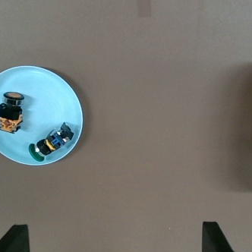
In which direction and by how much should the end effector translate sideways to align with the orange switch at column 9, row 115 (m)?
0.211 m left

Is the orange switch at column 9, row 115 still farther away than 0.17 m along the line the tool tip is pointing? (Y/N)
Y

